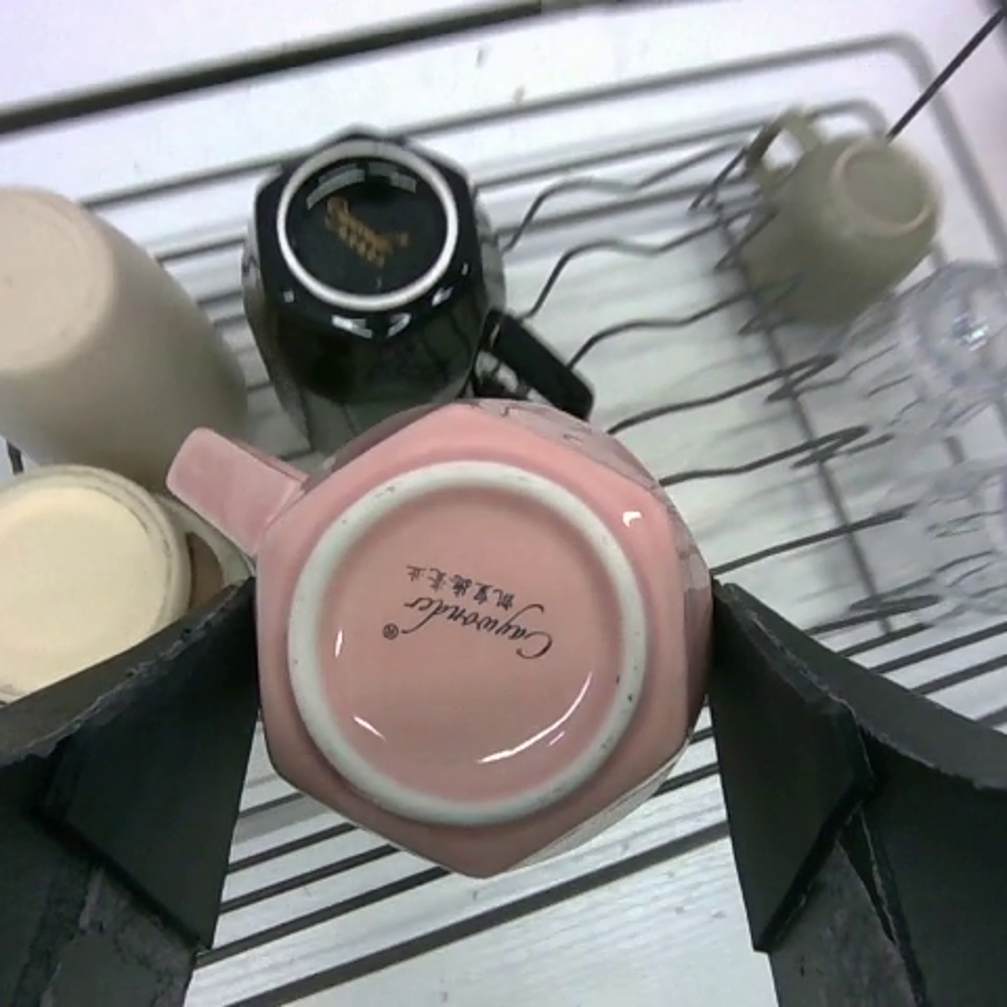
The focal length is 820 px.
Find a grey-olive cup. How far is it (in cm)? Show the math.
Pixel: (852, 210)
Endpoints: (808, 324), (860, 134)
Apparent size = √((860 - 808)² + (324 - 134)²) = 197 px
Real size ≈ 7.3 cm
Depth = focal length · real size / apparent size = 820 · 7.3 / 197 = 30.4 cm
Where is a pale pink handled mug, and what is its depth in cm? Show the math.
Pixel: (475, 630)
Endpoints: (457, 404), (514, 866)
Apparent size = √((514 - 457)² + (866 - 404)²) = 466 px
Real size ≈ 6.5 cm
Depth = focal length · real size / apparent size = 820 · 6.5 / 466 = 11.4 cm
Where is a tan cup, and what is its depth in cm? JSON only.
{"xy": [55, 315], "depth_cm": 20.6}
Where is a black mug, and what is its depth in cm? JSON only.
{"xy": [359, 263], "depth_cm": 21.2}
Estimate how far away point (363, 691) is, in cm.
10.8
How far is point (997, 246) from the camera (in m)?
0.400
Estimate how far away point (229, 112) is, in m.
0.366
